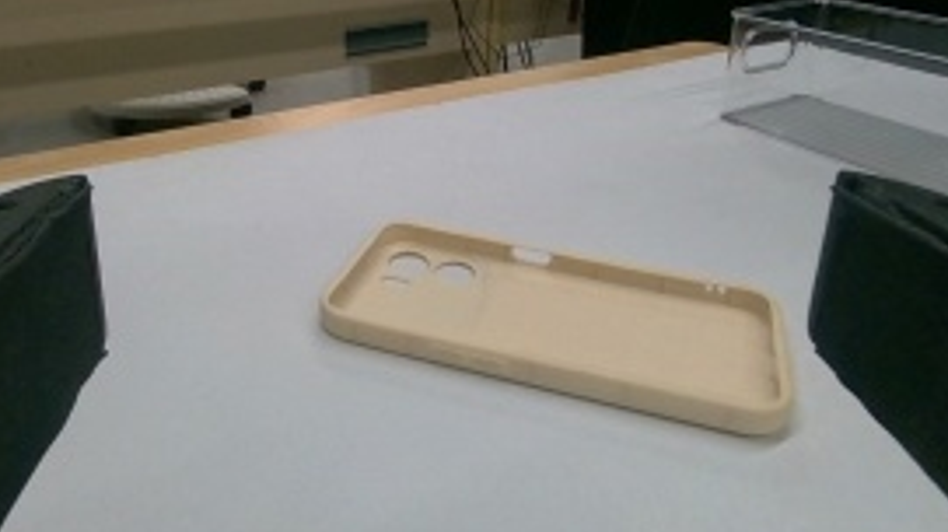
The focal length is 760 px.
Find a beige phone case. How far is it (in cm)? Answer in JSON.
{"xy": [564, 334], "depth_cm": 29.1}
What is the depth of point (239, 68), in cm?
158.0
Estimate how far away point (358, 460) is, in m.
0.233
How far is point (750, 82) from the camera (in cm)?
49.9
